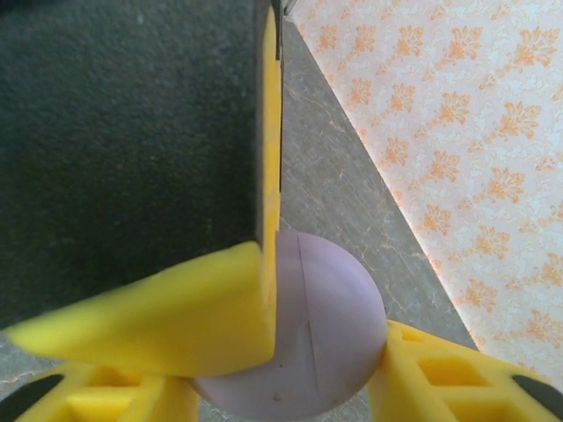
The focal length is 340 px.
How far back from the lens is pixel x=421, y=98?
586 millimetres

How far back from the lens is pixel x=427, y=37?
560 millimetres

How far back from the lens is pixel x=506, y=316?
544 millimetres

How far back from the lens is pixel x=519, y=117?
485 millimetres

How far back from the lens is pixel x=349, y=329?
71 millimetres

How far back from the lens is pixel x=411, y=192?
629 millimetres

